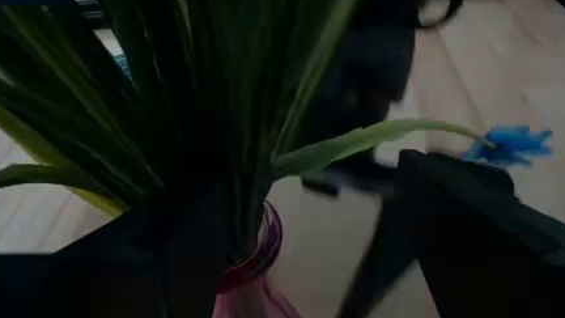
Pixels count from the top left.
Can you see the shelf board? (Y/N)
N
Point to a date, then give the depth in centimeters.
not in this picture
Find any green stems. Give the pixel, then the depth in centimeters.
(213, 83), 9.0 cm
